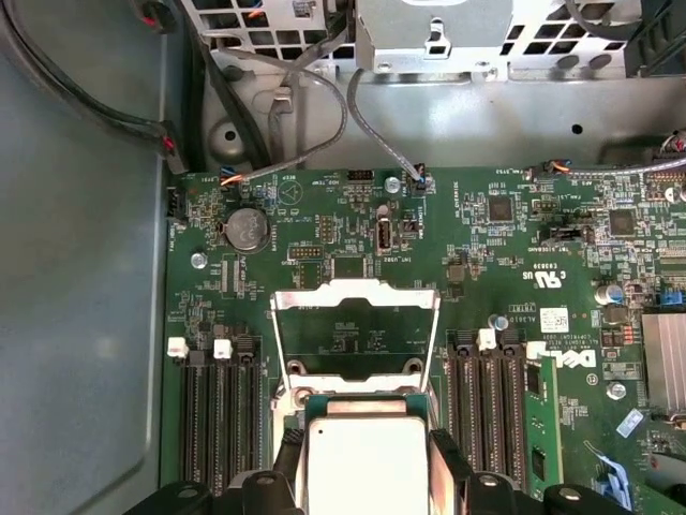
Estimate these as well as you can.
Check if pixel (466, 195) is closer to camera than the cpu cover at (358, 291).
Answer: no
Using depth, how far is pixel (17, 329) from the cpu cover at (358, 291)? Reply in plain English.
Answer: My estimate is 4.0 inches.
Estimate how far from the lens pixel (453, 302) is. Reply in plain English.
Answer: It's roughly 7.9 inches from the lens.
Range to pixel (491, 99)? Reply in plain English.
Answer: About 8.9 inches.
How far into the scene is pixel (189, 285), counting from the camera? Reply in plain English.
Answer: I'd estimate 8.0 inches.
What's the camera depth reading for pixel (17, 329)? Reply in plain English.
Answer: Approximately 4.6 inches.
